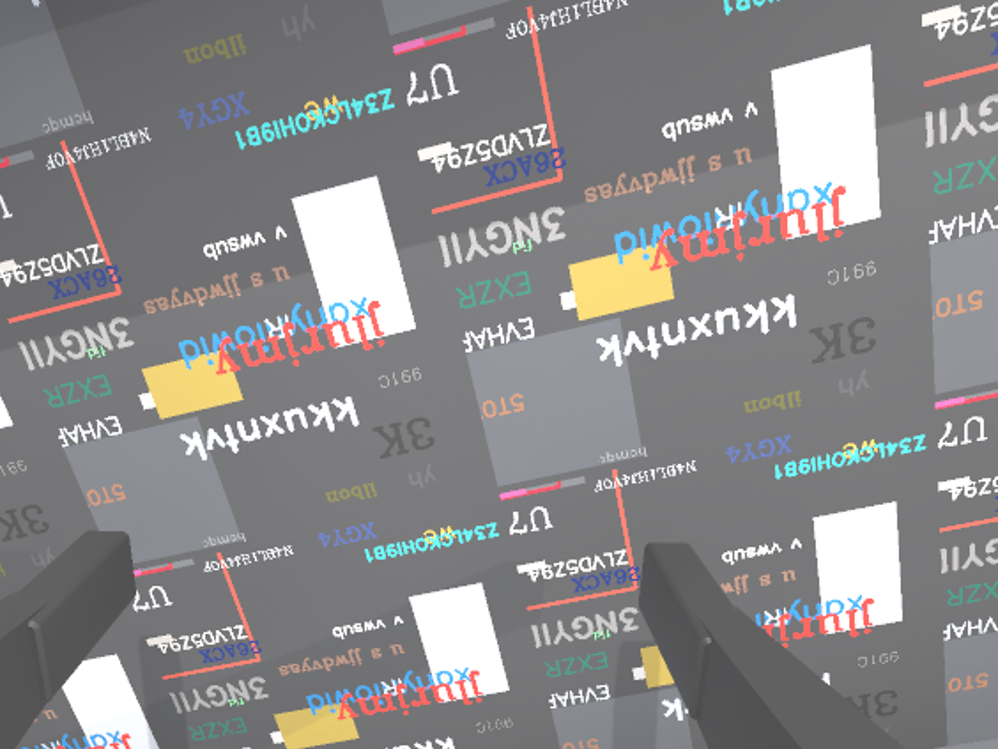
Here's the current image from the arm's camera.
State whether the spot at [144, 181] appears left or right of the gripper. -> left
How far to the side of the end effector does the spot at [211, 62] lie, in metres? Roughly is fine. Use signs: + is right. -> -0.03
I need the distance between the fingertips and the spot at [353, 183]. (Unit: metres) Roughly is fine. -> 0.06
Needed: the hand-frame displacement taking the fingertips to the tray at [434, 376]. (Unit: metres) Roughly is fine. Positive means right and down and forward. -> [0.01, -0.03, 0.01]
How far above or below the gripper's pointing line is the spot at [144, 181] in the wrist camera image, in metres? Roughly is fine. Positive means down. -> -0.06
